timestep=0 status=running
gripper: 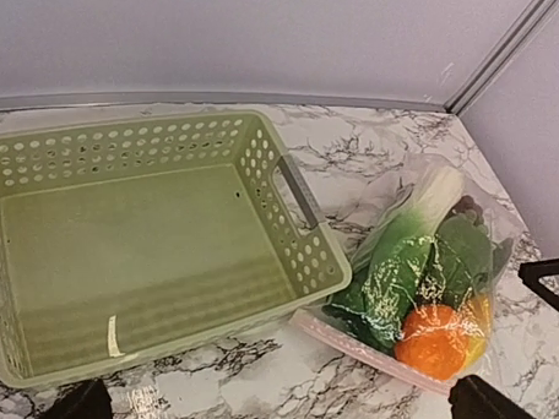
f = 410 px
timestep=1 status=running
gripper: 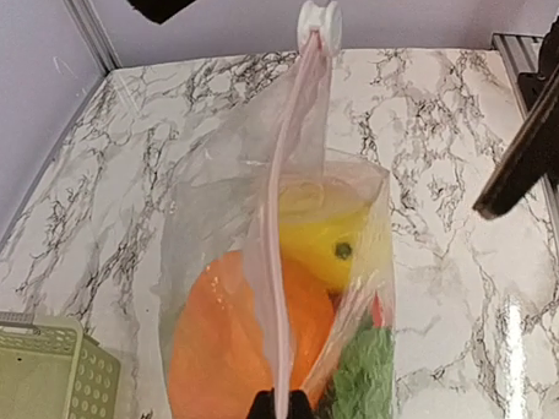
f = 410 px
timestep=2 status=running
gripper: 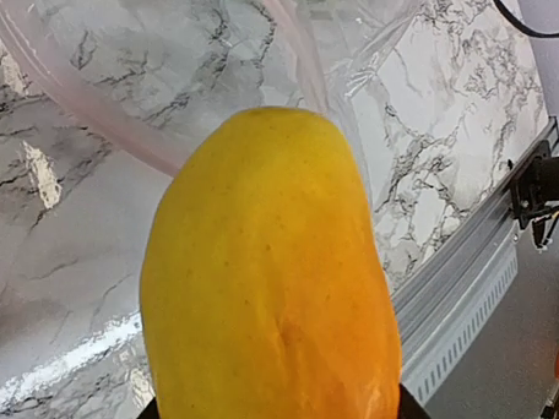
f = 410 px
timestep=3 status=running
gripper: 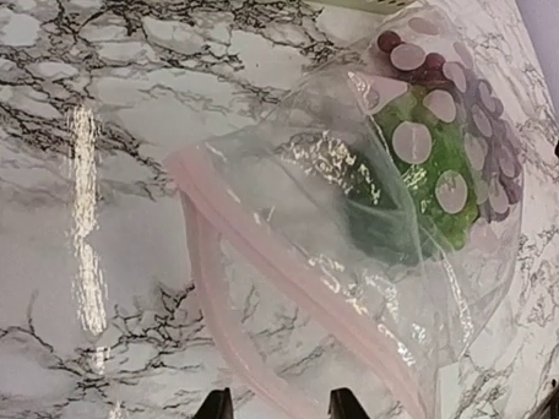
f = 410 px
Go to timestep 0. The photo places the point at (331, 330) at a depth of 14.5 inches.
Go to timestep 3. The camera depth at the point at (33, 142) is 6.7 inches.
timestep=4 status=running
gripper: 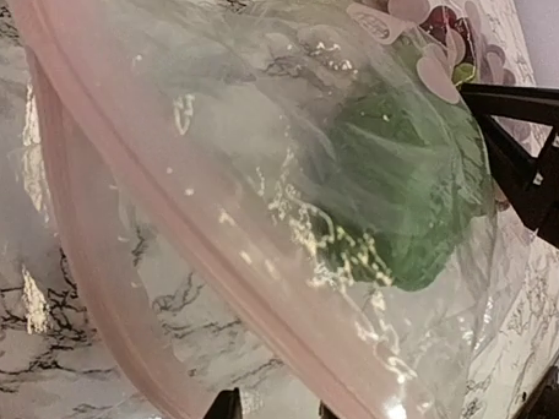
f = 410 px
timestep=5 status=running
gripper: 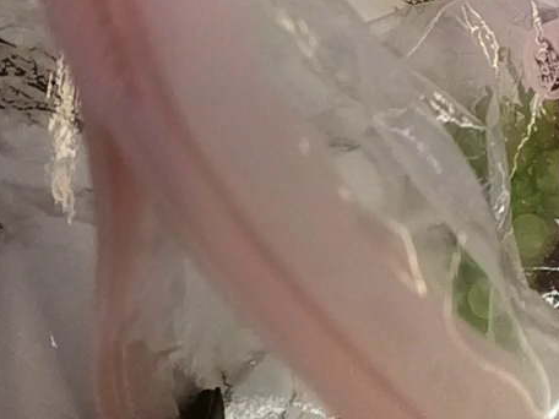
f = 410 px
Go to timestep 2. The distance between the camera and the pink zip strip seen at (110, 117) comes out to 7.0 inches.
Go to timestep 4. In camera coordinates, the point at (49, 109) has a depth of 4.7 inches.
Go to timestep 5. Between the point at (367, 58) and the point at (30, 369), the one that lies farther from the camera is the point at (367, 58).
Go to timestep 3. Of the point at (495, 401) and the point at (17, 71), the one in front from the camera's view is the point at (17, 71).
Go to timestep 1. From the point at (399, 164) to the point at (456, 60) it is 9.2 inches.
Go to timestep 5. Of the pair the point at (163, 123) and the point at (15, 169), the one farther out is the point at (163, 123).
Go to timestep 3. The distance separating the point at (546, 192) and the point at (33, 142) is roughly 24.2 inches.
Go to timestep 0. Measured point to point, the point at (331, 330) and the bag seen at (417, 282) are 3.8 inches apart.
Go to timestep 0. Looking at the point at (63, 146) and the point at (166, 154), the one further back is the point at (166, 154).
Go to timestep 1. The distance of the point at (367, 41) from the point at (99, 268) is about 21.1 inches.
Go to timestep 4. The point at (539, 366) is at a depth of 19.0 inches.
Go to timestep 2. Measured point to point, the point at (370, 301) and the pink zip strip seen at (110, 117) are 5.9 inches apart.
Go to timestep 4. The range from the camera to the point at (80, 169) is 4.9 inches.
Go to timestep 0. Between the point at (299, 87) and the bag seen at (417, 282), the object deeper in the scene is the point at (299, 87).
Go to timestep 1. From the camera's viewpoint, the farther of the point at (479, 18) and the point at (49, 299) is the point at (479, 18).
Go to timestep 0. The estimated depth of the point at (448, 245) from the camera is 16.4 inches.
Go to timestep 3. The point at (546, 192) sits 20.4 inches from the camera.
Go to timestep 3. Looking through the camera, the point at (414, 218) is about 9.0 inches away.
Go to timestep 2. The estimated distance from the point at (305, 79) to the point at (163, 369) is 8.4 inches.
